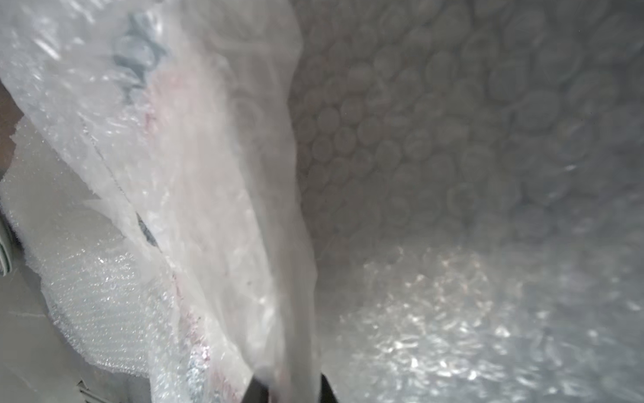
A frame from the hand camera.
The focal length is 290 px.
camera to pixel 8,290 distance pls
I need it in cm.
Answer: Depth: 54.9 cm.
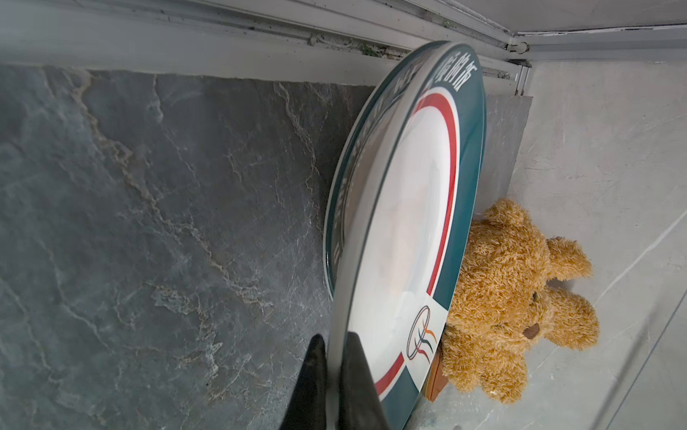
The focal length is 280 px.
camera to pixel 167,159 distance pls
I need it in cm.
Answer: Depth: 10.2 cm.
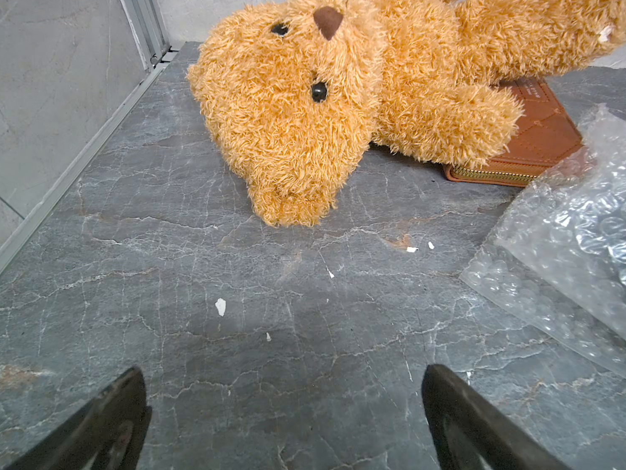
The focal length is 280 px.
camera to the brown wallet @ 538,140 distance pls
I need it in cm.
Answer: Depth: 23.1 cm.
